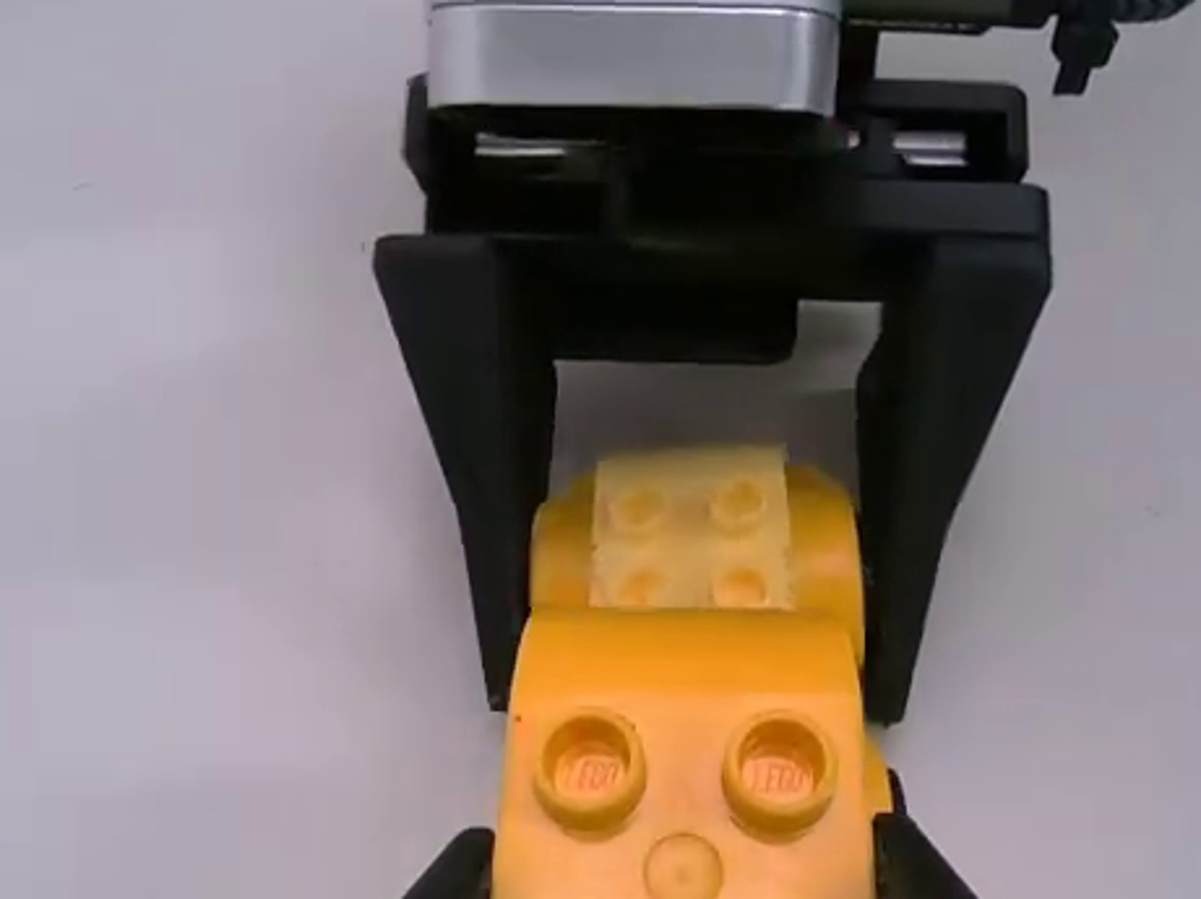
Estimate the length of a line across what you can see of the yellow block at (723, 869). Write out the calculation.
True size ≈ 3.1 cm
Edge pixels: (493, 869), (871, 869)
Size in the image = 871 − 493 = 378 px
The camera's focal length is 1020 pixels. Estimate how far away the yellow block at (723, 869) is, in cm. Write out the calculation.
Distance = focal length × true size / size in the image = 1020 × 3.1 / 378 = 8.4 cm
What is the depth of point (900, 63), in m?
0.290
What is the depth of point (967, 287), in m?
0.152
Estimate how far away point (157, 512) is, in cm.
22.2
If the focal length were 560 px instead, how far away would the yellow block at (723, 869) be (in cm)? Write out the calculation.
Distance = focal length × true size / size in the image = 560 × 3.1 / 378 = 4.6 cm
